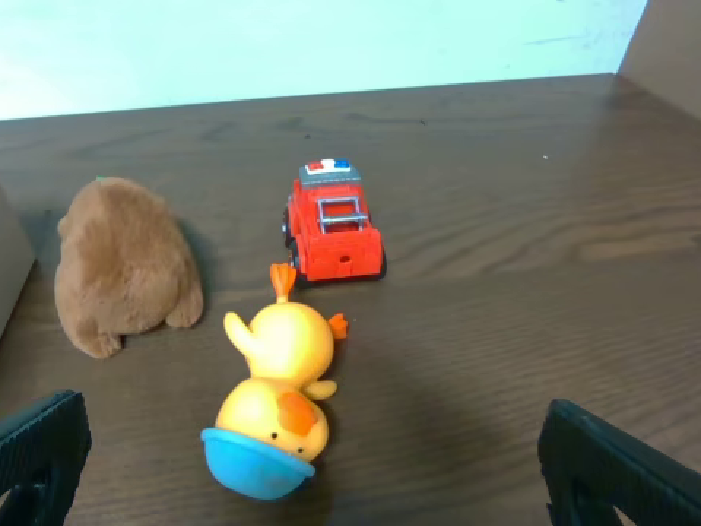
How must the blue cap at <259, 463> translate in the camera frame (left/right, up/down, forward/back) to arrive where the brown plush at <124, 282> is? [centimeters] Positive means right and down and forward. (-8.6, -7.4, 7.4)
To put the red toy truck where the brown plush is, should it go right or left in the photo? left
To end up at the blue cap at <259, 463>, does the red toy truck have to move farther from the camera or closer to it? closer
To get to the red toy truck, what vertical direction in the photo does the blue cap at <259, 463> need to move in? up
